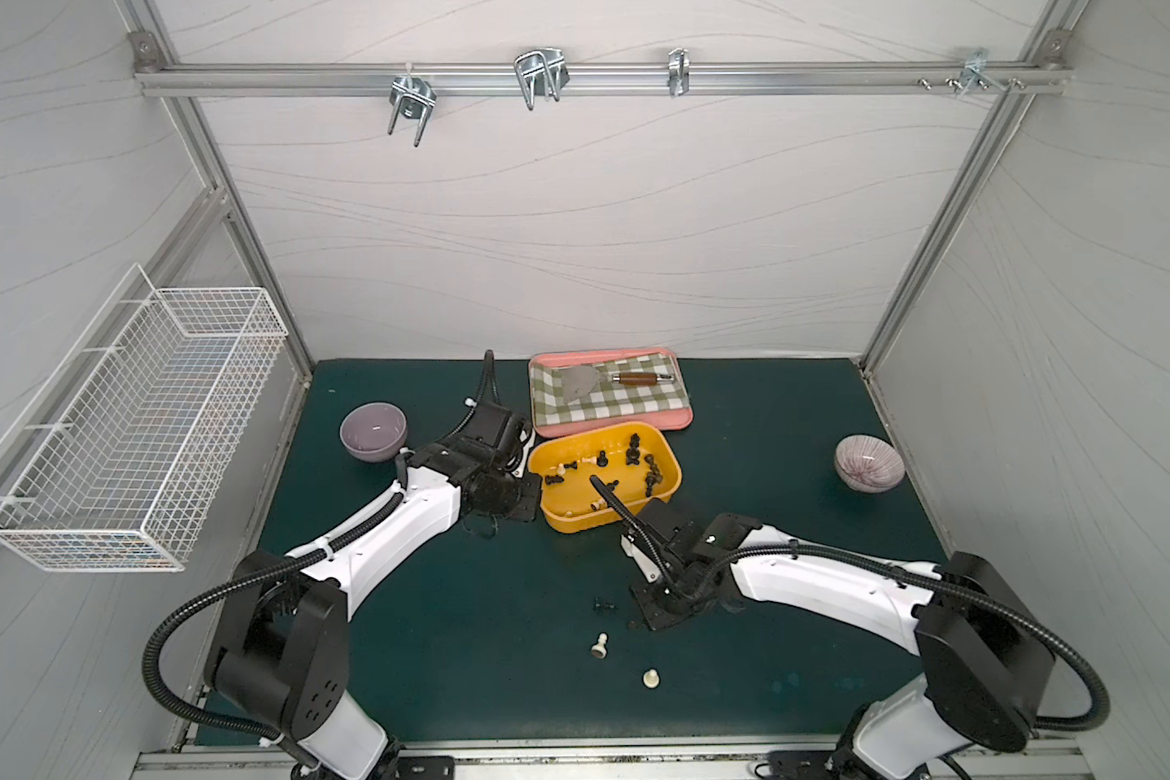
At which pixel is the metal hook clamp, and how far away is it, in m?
(678, 80), 0.792 m
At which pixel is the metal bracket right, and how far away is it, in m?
(975, 71), 0.778 m
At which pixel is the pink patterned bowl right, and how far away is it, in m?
(864, 463), 1.060 m
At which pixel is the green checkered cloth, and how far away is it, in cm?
(604, 400), 116.9 cm
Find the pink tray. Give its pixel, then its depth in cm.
(569, 393), 117.6 cm
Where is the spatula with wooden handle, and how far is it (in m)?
(577, 381), 1.192 m
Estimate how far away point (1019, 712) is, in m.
0.442
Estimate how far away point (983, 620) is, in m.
0.497
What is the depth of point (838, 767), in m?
0.694
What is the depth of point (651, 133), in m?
0.902
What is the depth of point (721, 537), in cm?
63.3
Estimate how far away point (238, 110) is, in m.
0.873
